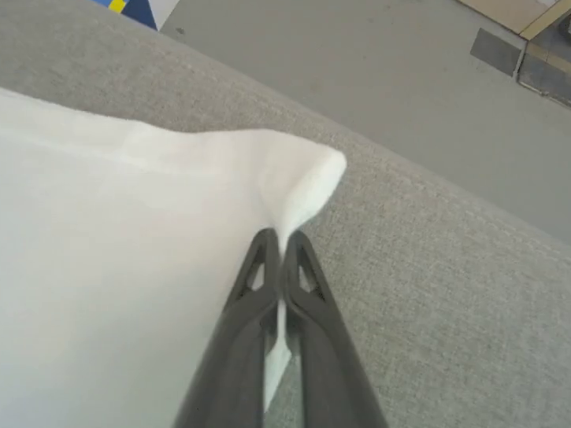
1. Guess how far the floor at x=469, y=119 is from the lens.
55.3 cm
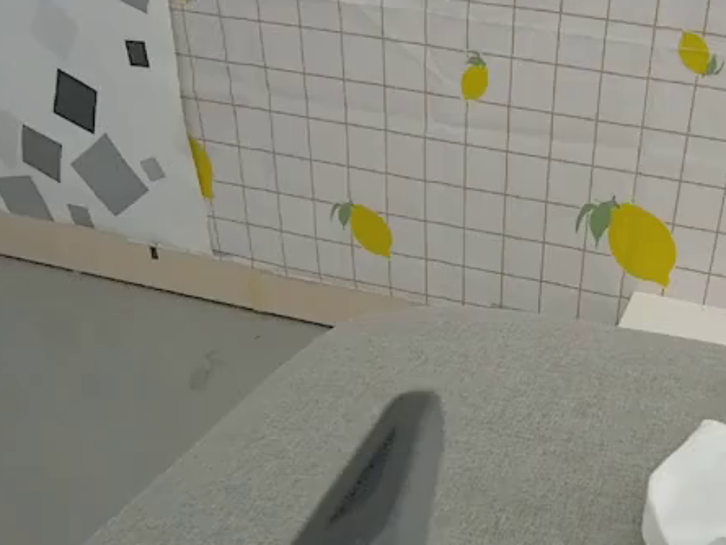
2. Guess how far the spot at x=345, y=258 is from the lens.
108.7 cm
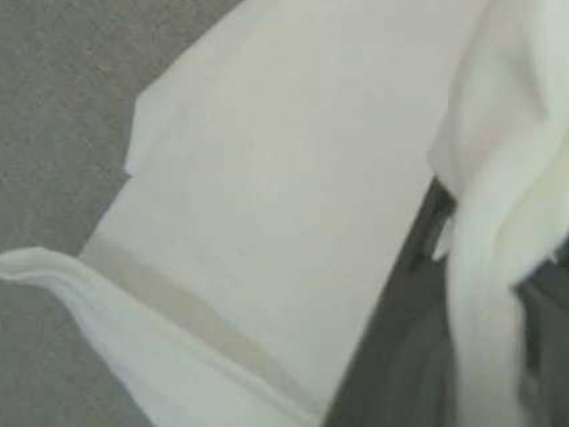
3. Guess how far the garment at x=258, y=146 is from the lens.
17.9 cm
